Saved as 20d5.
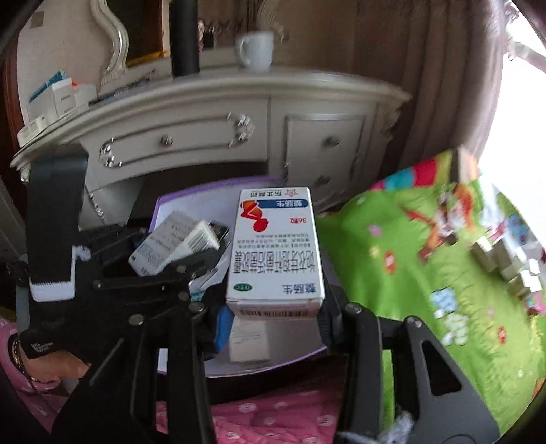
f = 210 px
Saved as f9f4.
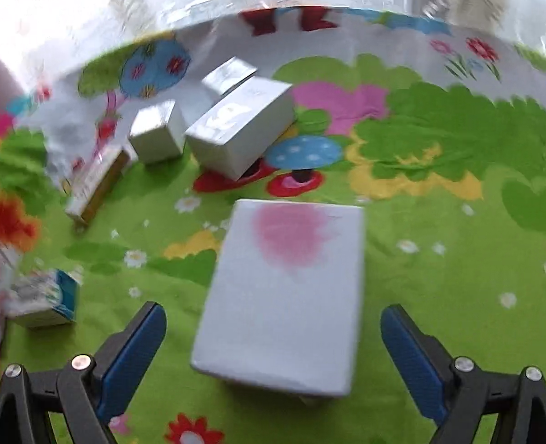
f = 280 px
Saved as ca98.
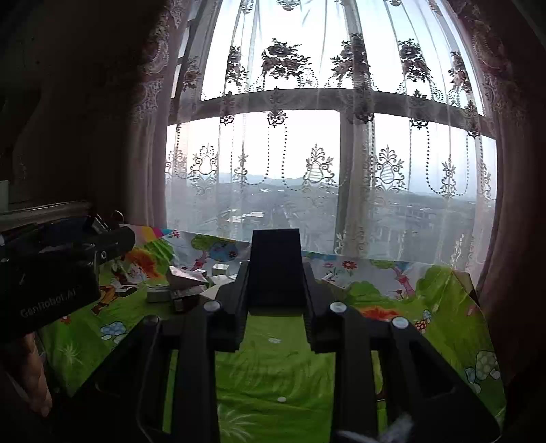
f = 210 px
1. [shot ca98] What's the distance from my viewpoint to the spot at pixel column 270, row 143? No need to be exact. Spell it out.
Sixty-four centimetres.
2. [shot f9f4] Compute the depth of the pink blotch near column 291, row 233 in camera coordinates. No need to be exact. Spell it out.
Thirteen centimetres.
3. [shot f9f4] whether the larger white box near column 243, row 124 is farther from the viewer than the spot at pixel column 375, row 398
Yes.
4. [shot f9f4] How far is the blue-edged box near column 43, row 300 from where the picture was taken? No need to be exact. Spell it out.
Fifteen centimetres.
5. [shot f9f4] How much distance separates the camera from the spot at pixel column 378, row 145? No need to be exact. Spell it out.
Twenty centimetres.
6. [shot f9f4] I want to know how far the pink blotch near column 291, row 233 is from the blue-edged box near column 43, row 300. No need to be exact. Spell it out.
Nineteen centimetres.
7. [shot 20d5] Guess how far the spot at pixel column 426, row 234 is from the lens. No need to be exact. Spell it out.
Twenty-nine centimetres.
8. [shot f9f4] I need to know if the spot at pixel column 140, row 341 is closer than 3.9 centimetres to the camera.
No.
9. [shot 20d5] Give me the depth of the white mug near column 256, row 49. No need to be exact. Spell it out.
Thirty-four centimetres.
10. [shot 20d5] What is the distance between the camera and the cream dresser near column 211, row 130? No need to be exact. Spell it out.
Forty-one centimetres.
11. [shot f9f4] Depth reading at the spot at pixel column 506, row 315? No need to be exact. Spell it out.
Twelve centimetres.
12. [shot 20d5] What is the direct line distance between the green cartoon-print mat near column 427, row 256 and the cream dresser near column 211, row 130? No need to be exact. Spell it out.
Forty-seven centimetres.
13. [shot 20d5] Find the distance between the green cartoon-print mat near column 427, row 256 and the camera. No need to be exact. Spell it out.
Twenty-seven centimetres.
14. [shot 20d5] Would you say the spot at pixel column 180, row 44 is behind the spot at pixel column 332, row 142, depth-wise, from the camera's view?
No.
